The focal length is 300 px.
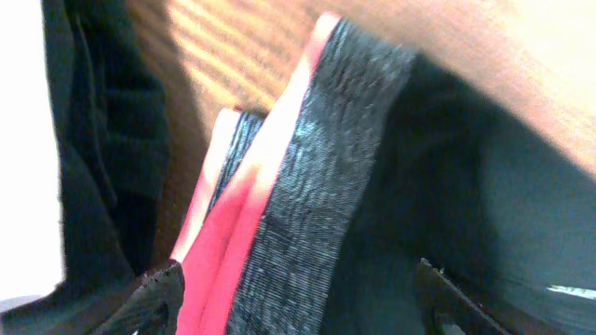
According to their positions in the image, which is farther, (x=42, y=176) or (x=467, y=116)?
(x=467, y=116)

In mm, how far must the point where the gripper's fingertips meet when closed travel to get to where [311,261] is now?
39

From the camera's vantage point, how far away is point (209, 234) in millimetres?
129

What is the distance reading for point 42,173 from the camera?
71 millimetres

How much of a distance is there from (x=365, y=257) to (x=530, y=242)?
0.262 ft

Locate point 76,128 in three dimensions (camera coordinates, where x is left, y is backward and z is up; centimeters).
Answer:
(7.1, -9.5, 1.2)

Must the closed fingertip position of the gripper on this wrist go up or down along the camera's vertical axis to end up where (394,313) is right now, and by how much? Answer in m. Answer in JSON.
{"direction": "down", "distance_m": 0.030}

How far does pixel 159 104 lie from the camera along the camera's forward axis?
0.131 metres

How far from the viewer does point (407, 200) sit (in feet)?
0.466

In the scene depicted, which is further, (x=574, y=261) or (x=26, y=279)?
(x=574, y=261)

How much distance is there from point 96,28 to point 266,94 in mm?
76

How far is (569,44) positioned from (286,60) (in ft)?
0.551

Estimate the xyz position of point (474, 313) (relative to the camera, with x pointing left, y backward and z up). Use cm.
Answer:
(-3.8, -6.5, -3.2)

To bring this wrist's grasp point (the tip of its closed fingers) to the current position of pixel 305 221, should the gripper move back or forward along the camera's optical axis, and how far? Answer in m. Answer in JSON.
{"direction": "forward", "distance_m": 0.040}

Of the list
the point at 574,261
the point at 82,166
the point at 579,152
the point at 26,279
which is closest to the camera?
the point at 26,279

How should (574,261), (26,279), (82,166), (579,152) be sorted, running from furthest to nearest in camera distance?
(579,152) → (574,261) → (82,166) → (26,279)

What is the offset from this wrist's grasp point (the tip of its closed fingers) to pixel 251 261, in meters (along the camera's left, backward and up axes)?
(0.020, -0.034, -0.006)

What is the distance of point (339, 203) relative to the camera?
5.43 inches

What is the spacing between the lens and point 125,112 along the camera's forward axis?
122 millimetres

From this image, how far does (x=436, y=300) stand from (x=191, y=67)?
14.5 centimetres

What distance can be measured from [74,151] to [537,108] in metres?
0.217

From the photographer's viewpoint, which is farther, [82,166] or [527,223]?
[527,223]

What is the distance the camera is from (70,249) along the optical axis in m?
0.086

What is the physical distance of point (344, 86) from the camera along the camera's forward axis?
14.7cm

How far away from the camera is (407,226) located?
140 millimetres

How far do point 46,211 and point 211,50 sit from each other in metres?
0.112

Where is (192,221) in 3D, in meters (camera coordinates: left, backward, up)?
(0.048, -0.133, -0.024)
